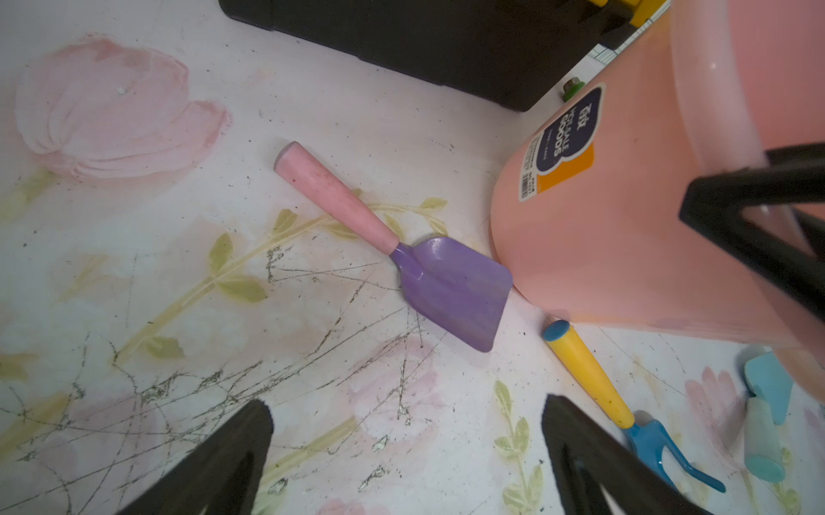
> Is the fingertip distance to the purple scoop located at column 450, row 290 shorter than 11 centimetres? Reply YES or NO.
NO
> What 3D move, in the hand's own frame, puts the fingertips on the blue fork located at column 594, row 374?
right by 15.9 centimetres, down by 11.1 centimetres, forward by 11.3 centimetres
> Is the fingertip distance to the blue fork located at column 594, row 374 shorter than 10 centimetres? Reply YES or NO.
NO
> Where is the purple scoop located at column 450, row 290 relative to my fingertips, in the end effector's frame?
right by 3.5 centimetres, down by 4.6 centimetres, forward by 13.5 centimetres
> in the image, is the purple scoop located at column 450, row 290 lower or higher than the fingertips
higher
